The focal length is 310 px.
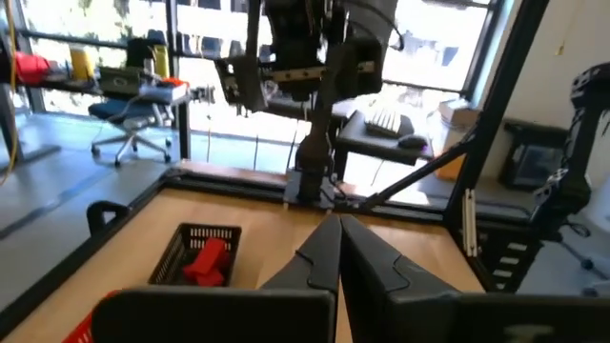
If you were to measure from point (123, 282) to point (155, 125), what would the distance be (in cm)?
284.0

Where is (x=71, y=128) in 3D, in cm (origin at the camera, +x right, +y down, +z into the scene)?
(-268.4, -52.5, 345.4)

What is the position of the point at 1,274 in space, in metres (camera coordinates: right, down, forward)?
(-1.569, 0.515, 1.566)

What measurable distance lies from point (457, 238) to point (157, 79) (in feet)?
6.677

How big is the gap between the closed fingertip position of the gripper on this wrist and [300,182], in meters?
0.670

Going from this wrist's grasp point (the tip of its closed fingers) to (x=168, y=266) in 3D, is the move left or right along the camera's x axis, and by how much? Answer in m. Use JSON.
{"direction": "left", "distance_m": 0.238}

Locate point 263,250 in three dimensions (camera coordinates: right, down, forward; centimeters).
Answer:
(-8.8, 15.1, 61.5)

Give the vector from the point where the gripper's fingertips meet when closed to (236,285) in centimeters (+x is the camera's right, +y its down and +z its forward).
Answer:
(-13.1, 17.0, 41.4)

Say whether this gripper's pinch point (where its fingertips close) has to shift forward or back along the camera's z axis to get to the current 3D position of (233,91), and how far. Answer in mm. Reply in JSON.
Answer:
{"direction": "forward", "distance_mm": 257}

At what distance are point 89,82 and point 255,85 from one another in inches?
89.17

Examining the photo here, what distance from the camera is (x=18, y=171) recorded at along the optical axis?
2.524 metres

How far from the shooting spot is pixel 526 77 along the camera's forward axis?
2.714 meters

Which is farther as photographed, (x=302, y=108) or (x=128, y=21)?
(x=128, y=21)

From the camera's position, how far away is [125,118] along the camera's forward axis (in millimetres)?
2740

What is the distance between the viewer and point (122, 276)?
1.666 feet

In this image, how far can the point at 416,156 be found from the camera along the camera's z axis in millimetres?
1074

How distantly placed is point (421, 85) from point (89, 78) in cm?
301.3

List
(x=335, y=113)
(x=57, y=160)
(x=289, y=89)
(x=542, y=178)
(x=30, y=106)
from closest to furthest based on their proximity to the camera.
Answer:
(x=289, y=89), (x=335, y=113), (x=57, y=160), (x=542, y=178), (x=30, y=106)

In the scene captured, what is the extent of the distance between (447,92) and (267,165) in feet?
6.889

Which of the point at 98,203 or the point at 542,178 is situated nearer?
the point at 98,203

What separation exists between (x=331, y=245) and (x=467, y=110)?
338.1 centimetres

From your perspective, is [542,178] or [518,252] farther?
[542,178]

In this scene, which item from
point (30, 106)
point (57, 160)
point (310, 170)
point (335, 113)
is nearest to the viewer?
point (310, 170)

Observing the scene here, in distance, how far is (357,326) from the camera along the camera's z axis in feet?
0.252

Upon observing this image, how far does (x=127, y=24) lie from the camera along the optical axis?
3127 millimetres

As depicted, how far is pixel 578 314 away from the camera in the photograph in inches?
1.35

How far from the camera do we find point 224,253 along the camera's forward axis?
1.822ft
